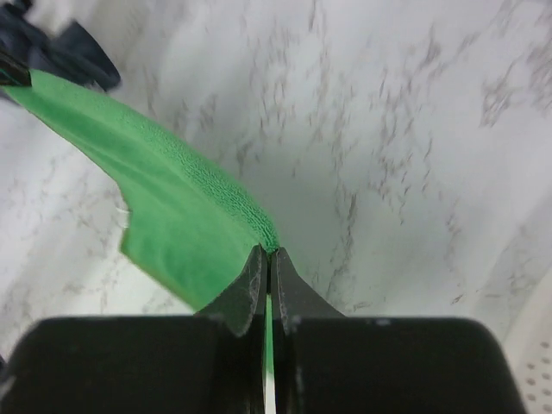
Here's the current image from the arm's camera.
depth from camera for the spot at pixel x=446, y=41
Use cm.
Around 35.4 cm

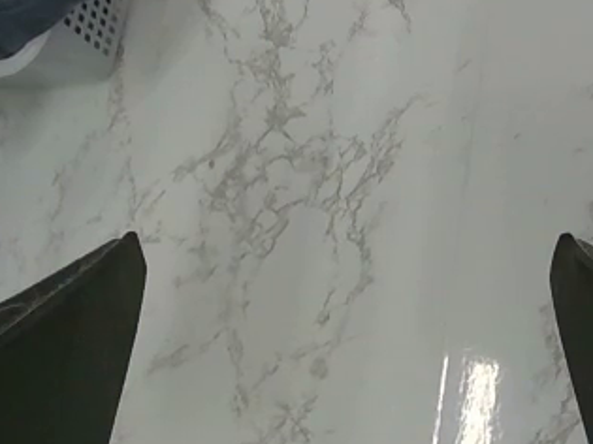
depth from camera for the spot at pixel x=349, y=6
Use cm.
Around 52.3 cm

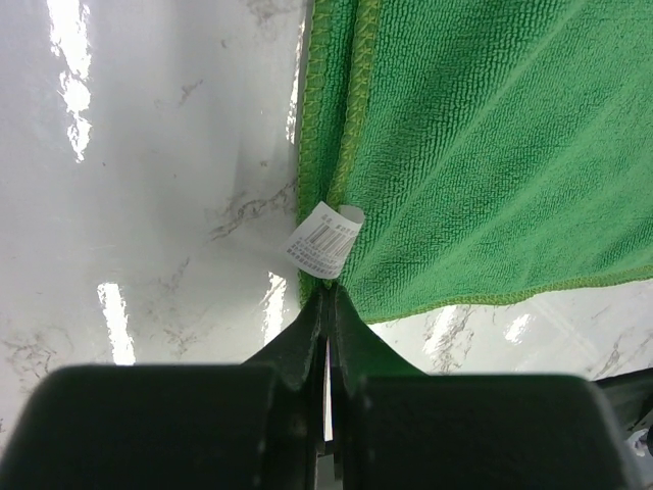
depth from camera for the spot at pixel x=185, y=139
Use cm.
Around 10.7 cm

